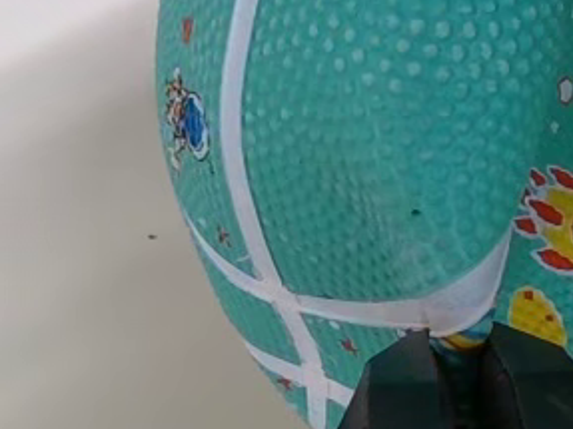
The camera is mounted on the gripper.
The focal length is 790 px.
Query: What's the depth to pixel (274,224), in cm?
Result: 9.5
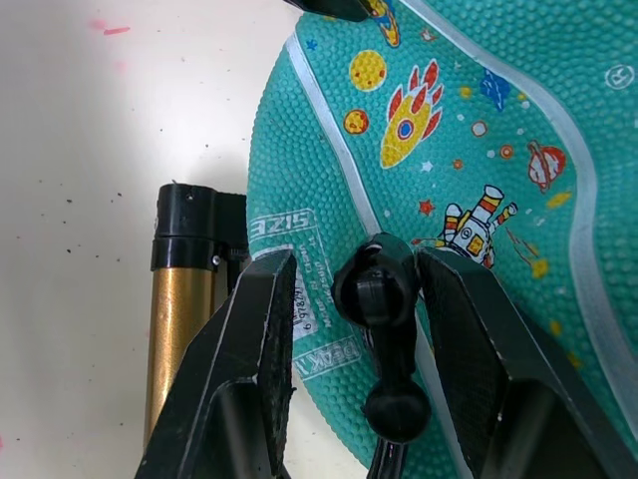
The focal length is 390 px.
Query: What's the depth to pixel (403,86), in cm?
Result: 12.7
